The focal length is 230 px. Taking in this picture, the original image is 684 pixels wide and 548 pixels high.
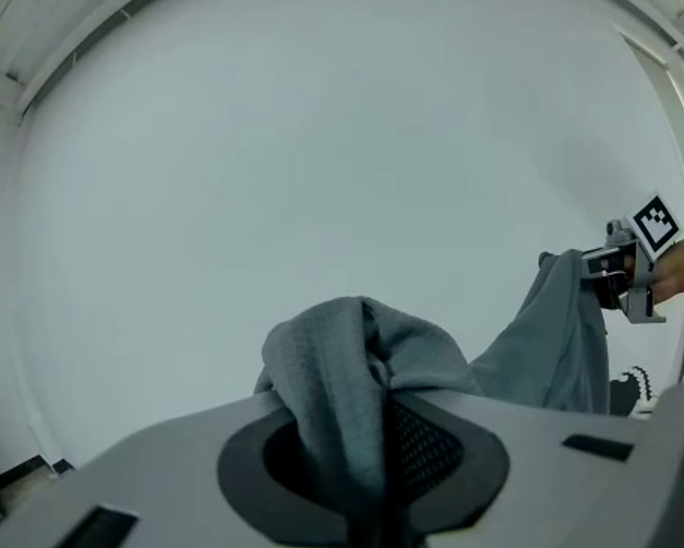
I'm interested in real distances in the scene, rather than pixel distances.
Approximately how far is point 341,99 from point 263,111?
8.18 inches

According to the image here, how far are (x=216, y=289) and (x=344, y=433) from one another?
565 millimetres

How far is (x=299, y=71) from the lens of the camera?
48.0cm

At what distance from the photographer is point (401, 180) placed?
48.8 cm

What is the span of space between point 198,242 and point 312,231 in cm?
30.8

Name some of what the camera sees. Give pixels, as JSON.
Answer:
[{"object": "fabric", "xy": [350, 377]}]

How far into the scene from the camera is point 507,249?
477mm

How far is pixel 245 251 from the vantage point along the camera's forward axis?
1.730 feet

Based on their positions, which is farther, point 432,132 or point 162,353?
point 162,353

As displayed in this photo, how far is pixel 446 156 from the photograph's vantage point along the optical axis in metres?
0.472

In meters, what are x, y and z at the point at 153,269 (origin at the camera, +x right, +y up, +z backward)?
(-0.544, 0.006, -0.551)

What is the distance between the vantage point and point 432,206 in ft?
1.598

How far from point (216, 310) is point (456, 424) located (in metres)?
0.599

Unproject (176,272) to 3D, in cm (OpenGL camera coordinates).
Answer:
(-45.4, -0.1, -54.5)

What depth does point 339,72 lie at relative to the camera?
1.550ft

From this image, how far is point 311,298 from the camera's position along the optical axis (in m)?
0.525

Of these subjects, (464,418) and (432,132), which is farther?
(432,132)
